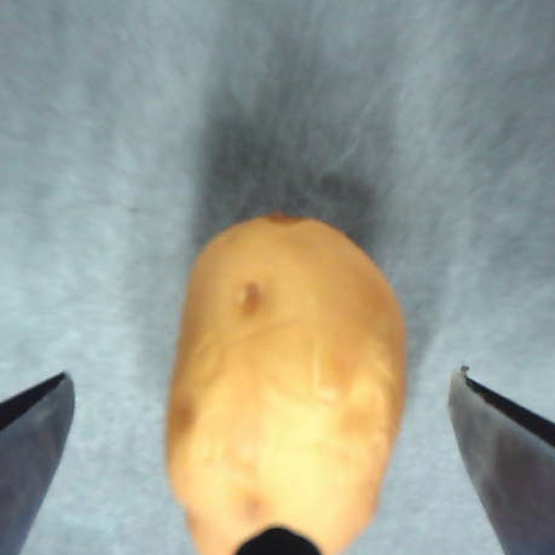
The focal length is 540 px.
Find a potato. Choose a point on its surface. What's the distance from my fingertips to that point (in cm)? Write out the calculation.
Where the fingertips would meet: at (270, 386), depth ≈ 13.4 cm
Potato: at (289, 386), depth ≈ 11.0 cm
Forward = object depth − fingertip depth = 11.0 − 13.4 = -2.4 cm
Right of the fingertips ≈ 0.4 cm
Down from the fingertips ≈ -0.5 cm
Total distance = √(forward² + right² + down²) = √((-2.4)² + 0.4² + (-0.5)²) = 2.5 cm
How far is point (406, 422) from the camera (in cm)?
17.8
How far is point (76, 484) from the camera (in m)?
0.197
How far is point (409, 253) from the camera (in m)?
0.167
